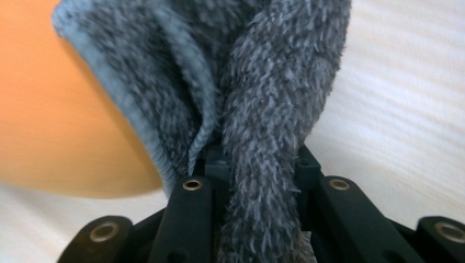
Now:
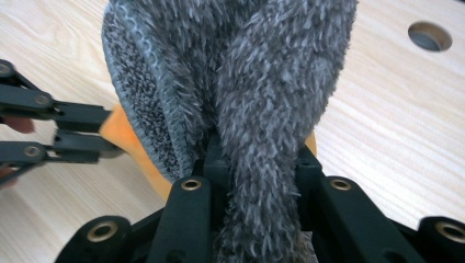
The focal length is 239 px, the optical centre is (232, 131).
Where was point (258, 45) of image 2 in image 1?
moved
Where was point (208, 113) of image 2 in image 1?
moved
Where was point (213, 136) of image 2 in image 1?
moved
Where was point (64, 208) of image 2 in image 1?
out of view
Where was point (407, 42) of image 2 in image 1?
out of view
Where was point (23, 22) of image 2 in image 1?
out of view
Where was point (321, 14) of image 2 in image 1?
moved
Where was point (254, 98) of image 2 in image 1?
moved
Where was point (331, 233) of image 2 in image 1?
on the gripper
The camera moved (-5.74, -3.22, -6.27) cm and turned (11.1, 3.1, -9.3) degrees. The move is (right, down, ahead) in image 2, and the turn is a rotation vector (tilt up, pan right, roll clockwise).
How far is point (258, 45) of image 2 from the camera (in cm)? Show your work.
In image 1: it moved, so can't triangulate
Depth by eye ≈ 7.4 cm
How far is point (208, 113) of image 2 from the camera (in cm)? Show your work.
In image 1: it moved, so can't triangulate
Depth by eye ≈ 9.2 cm
